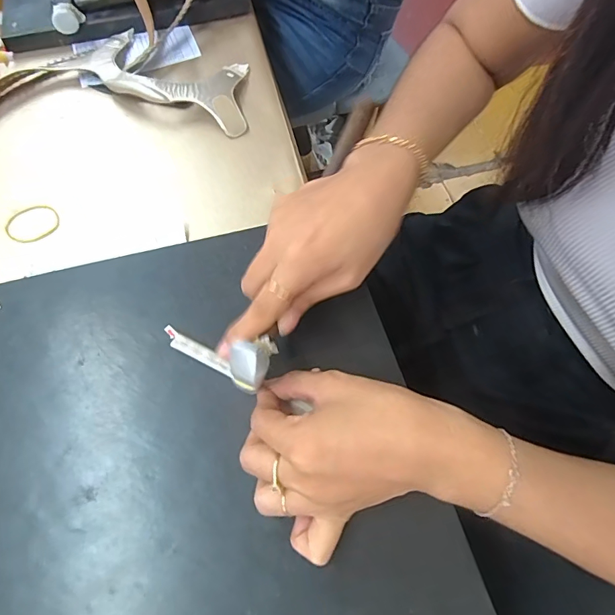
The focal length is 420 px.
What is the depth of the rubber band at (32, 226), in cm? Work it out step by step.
Endpoints: (6, 234), (59, 214)
True size ≈ 5.4 cm
Apparent size = √((59 − 6)² + (234 − 214)²) = 57 px
Distance = focal length × true size / apparent size = 420 × 5.4 / 57 = 39.8 cm
